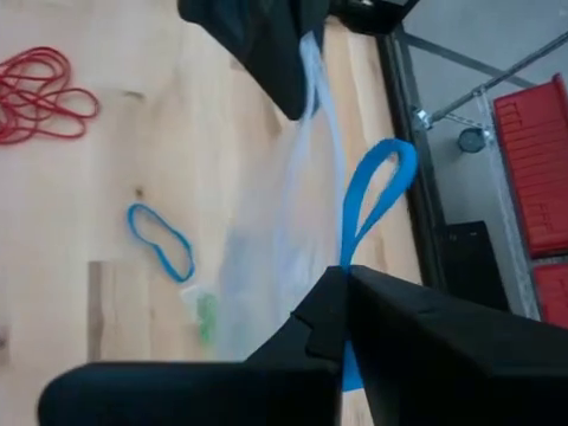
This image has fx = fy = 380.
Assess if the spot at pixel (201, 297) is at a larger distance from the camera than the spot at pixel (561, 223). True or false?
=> False
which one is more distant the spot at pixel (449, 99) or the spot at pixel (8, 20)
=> spot at pixel (449, 99)
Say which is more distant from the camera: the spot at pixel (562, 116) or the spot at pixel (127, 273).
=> spot at pixel (562, 116)
